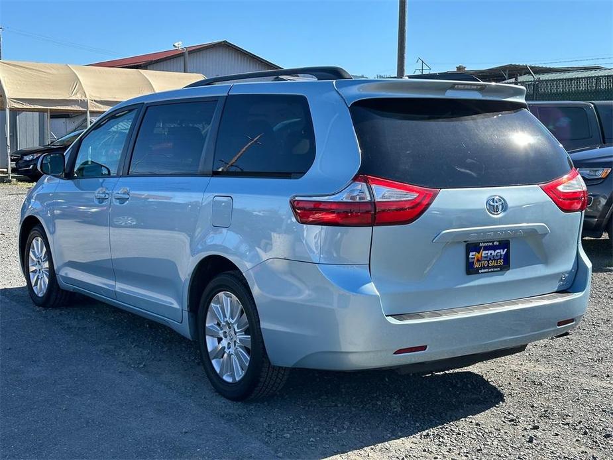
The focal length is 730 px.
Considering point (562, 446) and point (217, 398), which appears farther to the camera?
point (217, 398)

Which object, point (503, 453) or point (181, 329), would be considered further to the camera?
point (181, 329)

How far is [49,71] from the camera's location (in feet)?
77.1

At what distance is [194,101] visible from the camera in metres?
5.04

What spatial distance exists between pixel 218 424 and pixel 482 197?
76.1 inches

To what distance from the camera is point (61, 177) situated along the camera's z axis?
6.35 meters

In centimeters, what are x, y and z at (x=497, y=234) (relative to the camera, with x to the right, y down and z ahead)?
(104, 2, 398)

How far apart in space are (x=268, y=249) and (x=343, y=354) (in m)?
0.71

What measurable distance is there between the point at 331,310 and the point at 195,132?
1.83 meters

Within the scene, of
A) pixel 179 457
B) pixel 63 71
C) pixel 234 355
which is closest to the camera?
pixel 179 457

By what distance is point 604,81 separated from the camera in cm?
2233

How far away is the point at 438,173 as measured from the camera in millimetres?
3887

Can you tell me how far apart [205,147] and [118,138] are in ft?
4.19

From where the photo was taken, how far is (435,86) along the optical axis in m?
4.11

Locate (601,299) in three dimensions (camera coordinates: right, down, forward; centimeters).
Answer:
(287, 68, 712)

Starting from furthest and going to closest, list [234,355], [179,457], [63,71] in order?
[63,71]
[234,355]
[179,457]

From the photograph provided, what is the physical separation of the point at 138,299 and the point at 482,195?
2.65m

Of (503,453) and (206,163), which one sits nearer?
(503,453)

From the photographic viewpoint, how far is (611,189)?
8.88 meters

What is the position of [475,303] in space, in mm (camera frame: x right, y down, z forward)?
(921, 399, 3990)

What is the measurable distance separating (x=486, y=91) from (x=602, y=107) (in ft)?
28.1

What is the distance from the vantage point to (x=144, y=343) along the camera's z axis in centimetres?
571

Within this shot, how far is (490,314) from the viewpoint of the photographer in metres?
3.97
